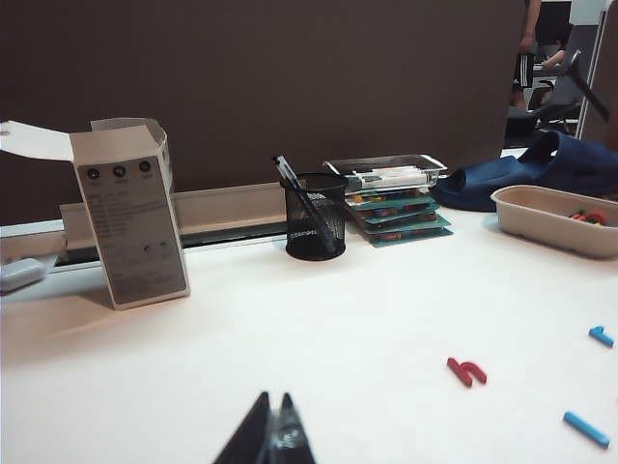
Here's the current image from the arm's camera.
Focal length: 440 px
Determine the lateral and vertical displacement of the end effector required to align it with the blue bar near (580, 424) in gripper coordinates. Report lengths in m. Move 0.196 metres right and 0.192 metres down.
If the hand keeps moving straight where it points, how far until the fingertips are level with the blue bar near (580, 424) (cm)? 14.5 centimetres from the fingertips.
